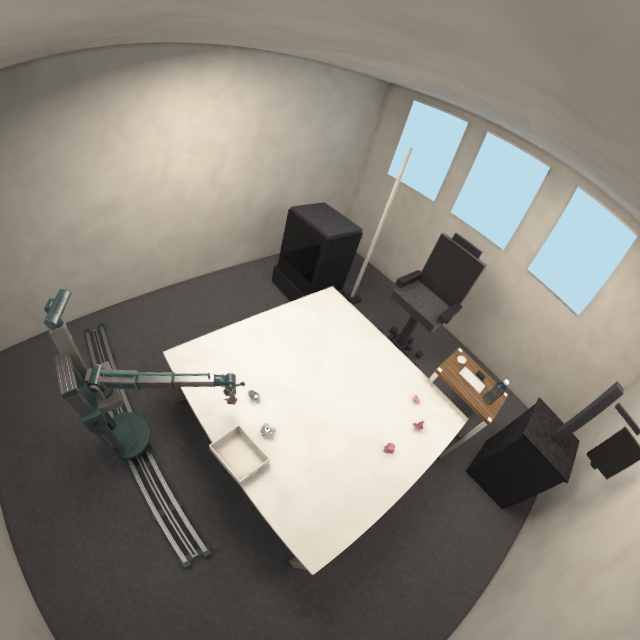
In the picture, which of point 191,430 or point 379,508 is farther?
point 191,430

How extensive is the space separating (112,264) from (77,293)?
57.8 centimetres

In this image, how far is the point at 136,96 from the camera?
193.2 cm

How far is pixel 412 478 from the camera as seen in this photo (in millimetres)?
2032

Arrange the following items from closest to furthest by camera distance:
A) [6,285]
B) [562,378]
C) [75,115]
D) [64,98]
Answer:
[64,98], [75,115], [6,285], [562,378]

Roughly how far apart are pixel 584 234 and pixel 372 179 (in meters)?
3.311

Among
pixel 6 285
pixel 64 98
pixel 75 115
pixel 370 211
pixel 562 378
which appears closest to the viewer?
pixel 64 98

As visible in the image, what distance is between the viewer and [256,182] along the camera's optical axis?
3621 mm

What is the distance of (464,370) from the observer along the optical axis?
2655mm

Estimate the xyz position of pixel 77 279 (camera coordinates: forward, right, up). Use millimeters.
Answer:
(2735, -2787, 465)

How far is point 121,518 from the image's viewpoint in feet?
5.949

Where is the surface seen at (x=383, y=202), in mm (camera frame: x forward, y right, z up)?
(4634, 1025, 1897)

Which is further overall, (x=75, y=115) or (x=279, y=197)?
(x=279, y=197)

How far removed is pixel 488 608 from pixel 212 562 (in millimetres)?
2496

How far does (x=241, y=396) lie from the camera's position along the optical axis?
2.213 meters

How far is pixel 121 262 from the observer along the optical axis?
3.055 metres

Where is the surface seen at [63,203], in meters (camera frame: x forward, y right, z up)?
(2.110, -2.516, 1.143)

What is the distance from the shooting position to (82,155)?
77.11 inches

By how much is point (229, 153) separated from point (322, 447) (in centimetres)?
318.7

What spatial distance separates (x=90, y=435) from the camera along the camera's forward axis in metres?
2.202

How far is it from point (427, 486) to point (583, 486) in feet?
5.839

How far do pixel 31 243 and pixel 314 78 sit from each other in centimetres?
369.8

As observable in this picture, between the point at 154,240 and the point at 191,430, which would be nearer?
the point at 191,430
